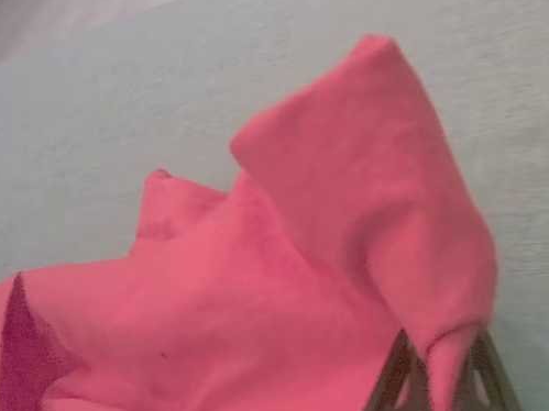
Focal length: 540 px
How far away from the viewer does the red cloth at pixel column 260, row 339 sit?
133 mm.

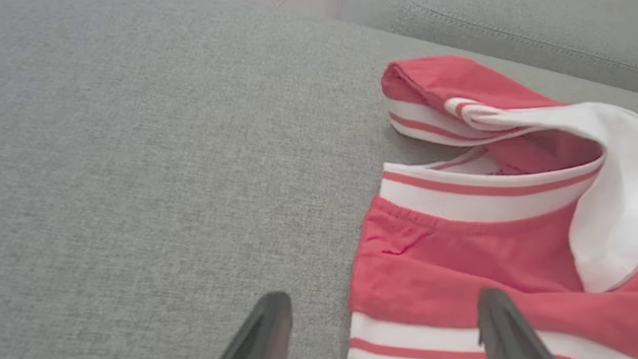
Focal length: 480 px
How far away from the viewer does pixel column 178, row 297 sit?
164 mm.

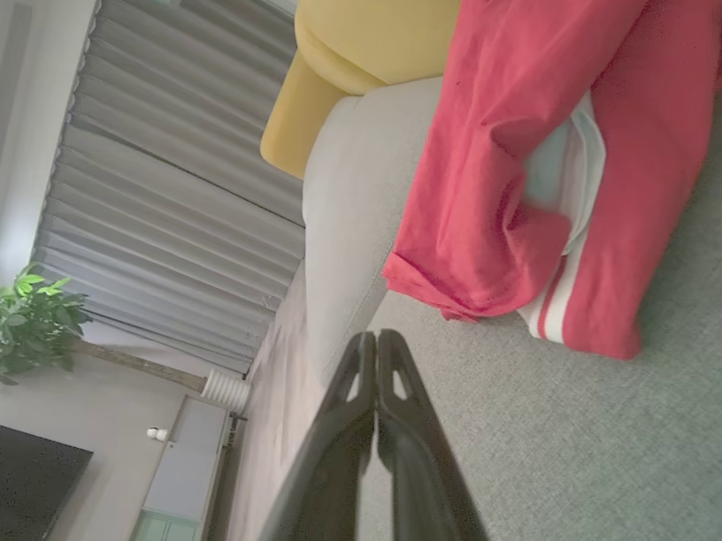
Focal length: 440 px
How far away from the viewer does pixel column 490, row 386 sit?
218 mm.

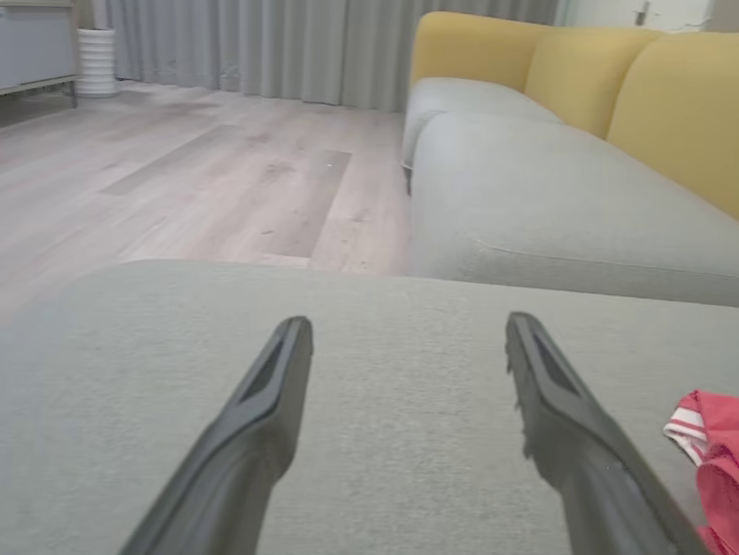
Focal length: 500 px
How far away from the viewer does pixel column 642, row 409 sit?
305 mm.

